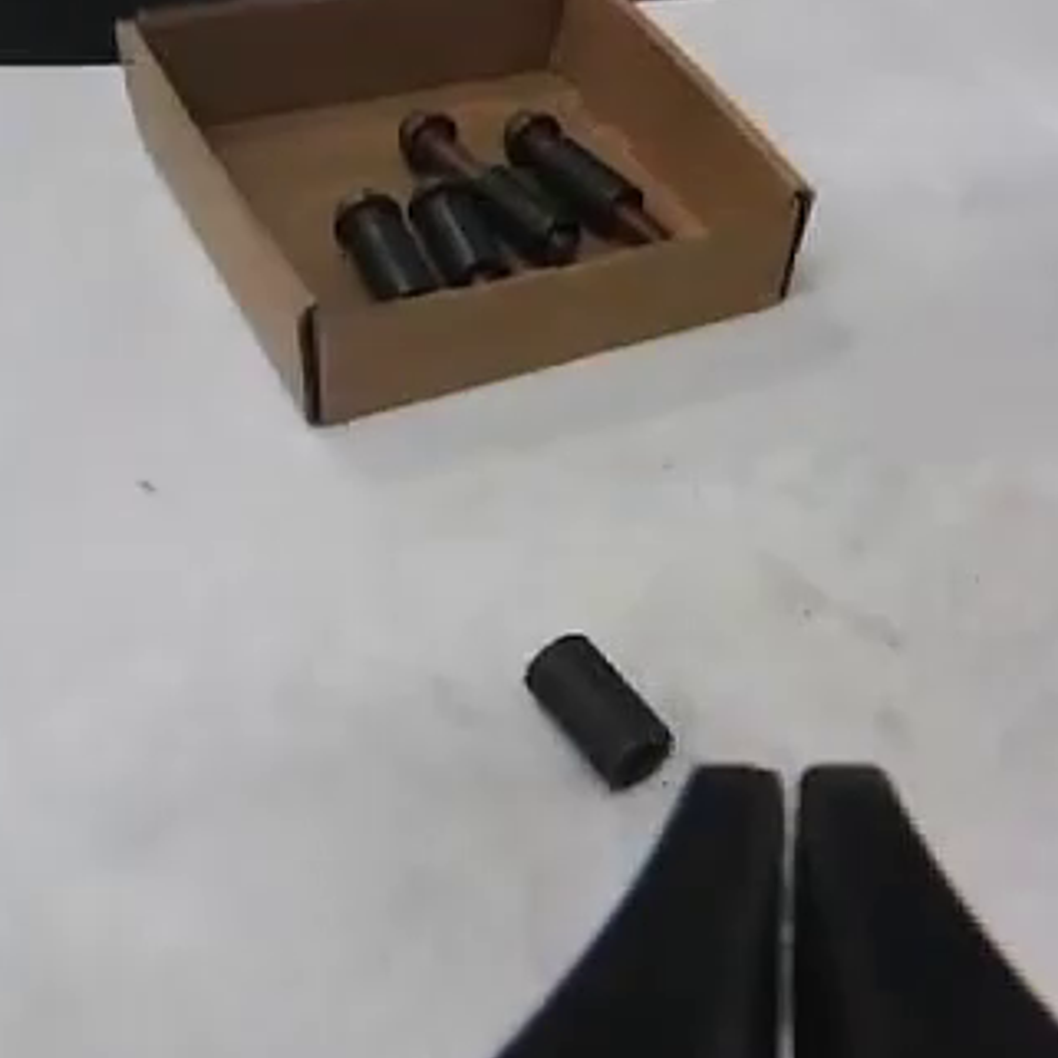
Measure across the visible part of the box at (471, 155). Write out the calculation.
True span ≈ 16.0 cm
Edges: (197, 230), (715, 90)
Span in pixels = √((715 - 197)² + (230 - 90)²) = 537 px
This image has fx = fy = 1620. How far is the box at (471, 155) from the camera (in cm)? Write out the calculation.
Depth = focal length · true span / span in pixels = 1620 · 16.0 / 537 = 48.3 cm
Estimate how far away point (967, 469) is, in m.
0.449
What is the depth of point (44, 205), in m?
0.478
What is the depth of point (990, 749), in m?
0.377
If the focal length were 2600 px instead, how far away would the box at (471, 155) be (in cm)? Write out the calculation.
Depth = focal length · true span / span in pixels = 2600 · 16.0 / 537 = 77.5 cm
